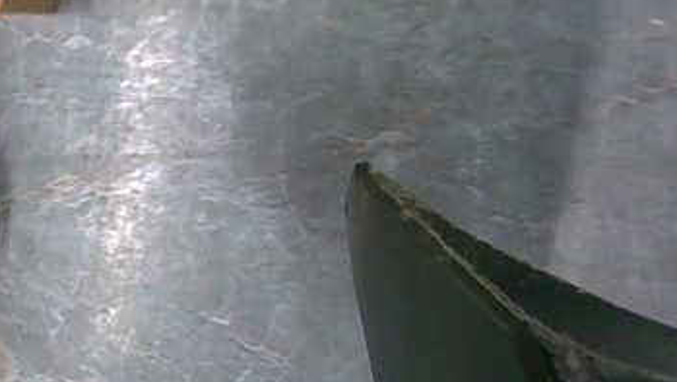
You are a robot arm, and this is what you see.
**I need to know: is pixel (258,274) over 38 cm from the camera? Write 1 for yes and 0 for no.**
0

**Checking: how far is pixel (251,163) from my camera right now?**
21.5 cm.

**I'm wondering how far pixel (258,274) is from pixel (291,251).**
1.1 cm.

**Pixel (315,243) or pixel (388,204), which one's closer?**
Pixel (388,204).

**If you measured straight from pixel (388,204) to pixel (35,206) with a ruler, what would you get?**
13.4 cm.

